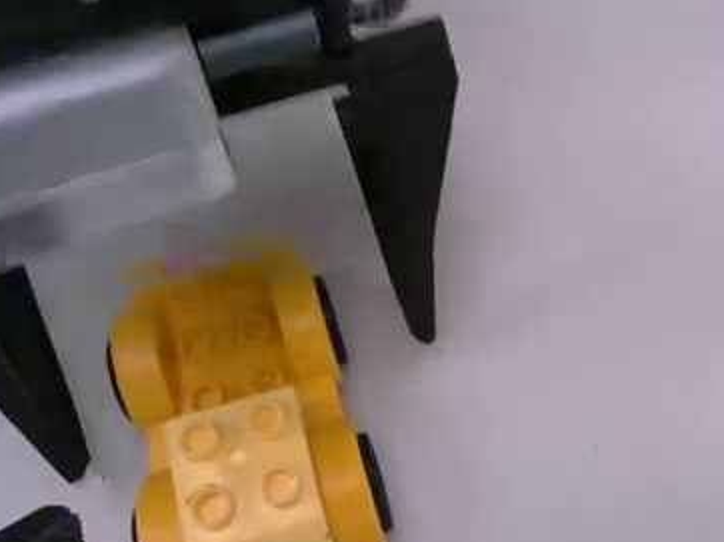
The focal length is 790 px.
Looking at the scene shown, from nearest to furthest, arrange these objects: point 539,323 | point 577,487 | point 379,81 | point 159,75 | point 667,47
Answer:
point 159,75 → point 379,81 → point 577,487 → point 539,323 → point 667,47

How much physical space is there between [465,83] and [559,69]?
0.035 m

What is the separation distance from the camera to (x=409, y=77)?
182 mm

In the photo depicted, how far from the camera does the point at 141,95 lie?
126 mm

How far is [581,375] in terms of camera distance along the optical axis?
0.229 meters

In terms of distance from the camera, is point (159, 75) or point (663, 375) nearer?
point (159, 75)

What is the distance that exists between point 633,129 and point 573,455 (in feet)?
0.385

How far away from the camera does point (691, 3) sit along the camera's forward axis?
288mm

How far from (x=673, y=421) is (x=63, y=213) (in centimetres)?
17.2

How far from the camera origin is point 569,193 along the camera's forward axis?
0.840 feet

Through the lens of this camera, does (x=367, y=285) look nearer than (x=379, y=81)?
No

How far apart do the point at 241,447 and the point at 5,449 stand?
8.7 centimetres

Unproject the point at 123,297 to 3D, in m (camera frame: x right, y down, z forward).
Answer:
(-0.073, 0.008, 0.252)

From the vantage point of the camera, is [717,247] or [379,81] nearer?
[379,81]

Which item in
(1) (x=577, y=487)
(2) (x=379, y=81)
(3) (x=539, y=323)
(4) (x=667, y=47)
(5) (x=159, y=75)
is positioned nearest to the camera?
(5) (x=159, y=75)

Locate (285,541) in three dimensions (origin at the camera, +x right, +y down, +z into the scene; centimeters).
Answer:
(-1.7, 6.0, 17.9)

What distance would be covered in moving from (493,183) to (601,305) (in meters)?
0.055

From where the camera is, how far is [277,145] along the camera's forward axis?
27.3 cm

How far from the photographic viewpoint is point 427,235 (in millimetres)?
203

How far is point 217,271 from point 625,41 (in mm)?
172

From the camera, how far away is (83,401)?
0.240 m

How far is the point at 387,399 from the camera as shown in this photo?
23.1 cm

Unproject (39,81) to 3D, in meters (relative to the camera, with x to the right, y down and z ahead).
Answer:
(-0.049, -0.029, 0.125)
